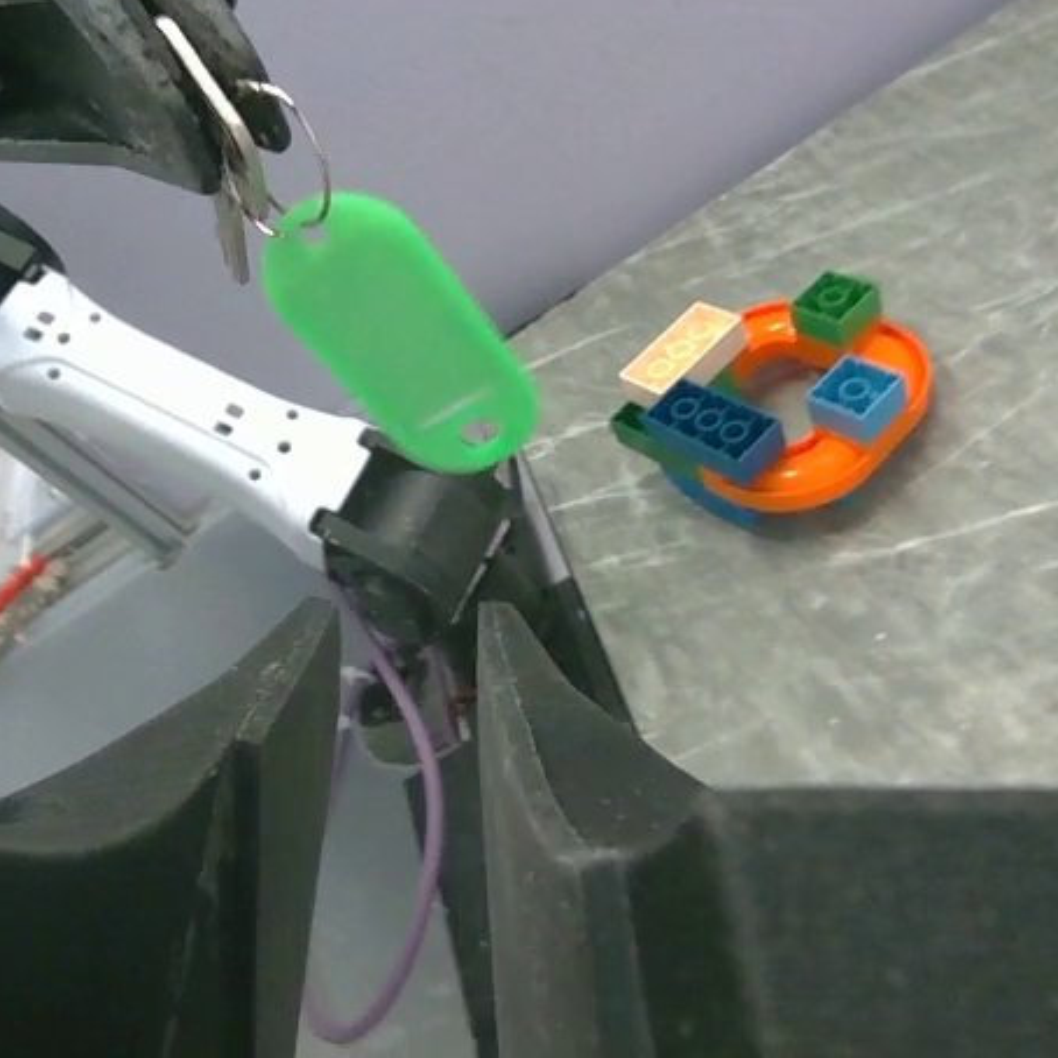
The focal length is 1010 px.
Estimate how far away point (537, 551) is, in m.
0.58
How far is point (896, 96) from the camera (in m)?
0.65
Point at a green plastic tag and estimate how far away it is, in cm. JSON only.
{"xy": [364, 290], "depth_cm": 12.9}
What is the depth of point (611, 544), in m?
0.57
